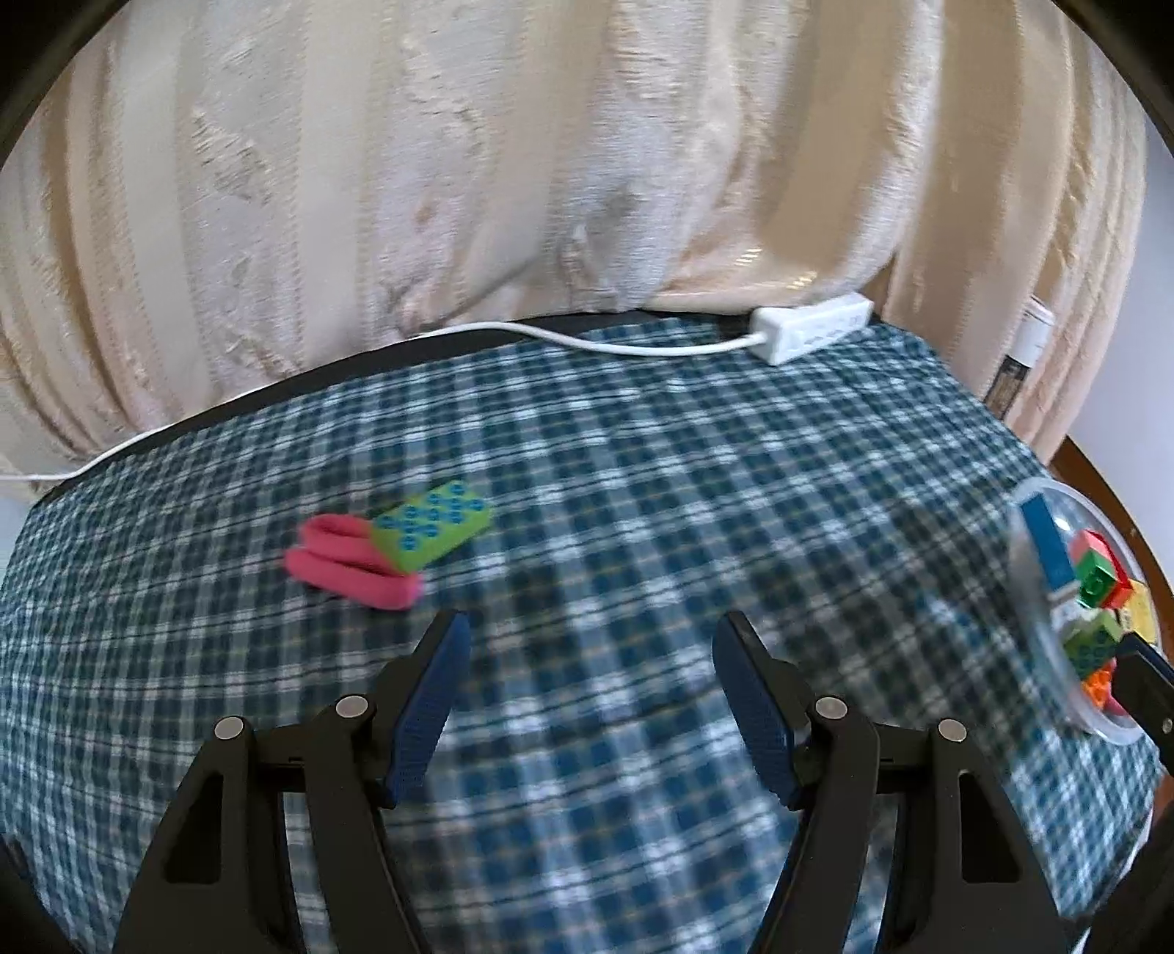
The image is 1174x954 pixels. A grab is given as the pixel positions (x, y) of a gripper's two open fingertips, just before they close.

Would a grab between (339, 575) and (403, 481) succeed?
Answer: No

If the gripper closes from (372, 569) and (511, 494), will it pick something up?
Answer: No

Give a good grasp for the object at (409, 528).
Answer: [[354, 631], [360, 508]]

